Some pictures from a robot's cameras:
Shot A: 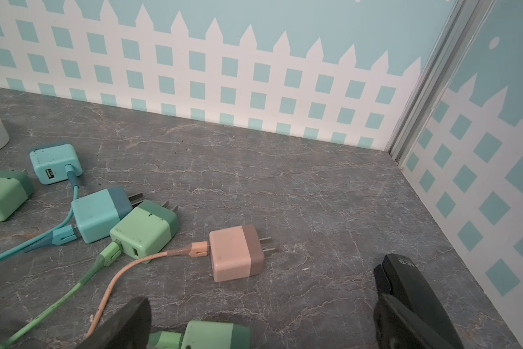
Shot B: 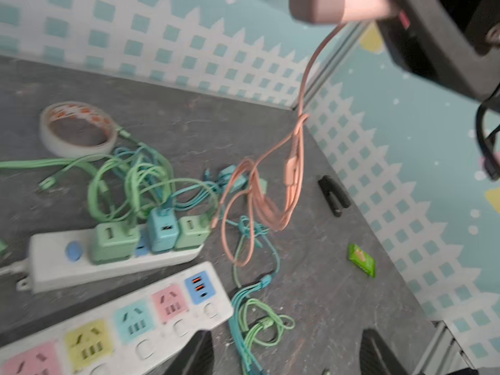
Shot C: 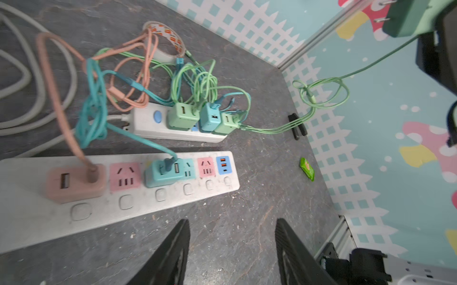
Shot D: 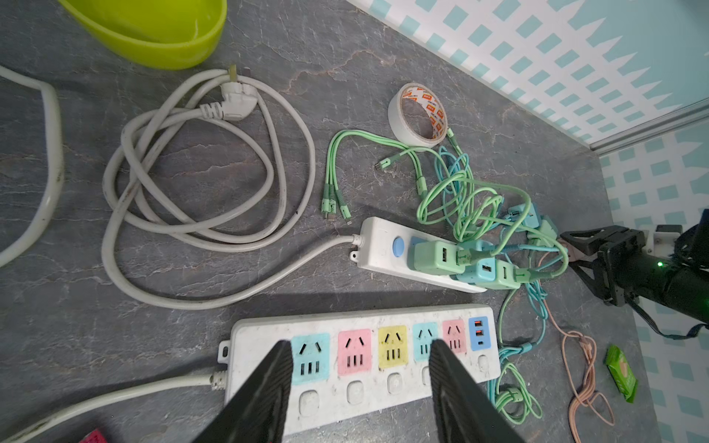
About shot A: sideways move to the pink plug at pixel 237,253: 25 mm left
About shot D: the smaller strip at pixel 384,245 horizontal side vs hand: right
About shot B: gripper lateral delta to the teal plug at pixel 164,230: 140 mm left
